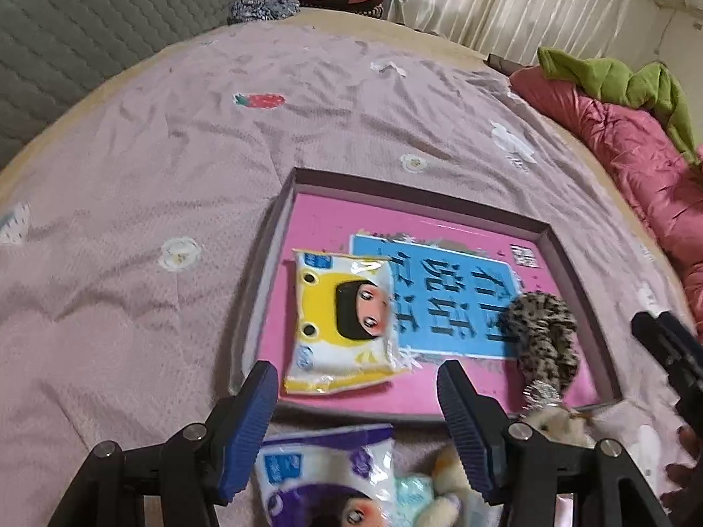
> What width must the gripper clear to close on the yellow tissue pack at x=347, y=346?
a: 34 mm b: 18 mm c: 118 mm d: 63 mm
d
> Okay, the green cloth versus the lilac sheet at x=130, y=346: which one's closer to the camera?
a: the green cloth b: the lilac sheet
b
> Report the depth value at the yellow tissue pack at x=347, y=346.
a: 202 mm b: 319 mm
a
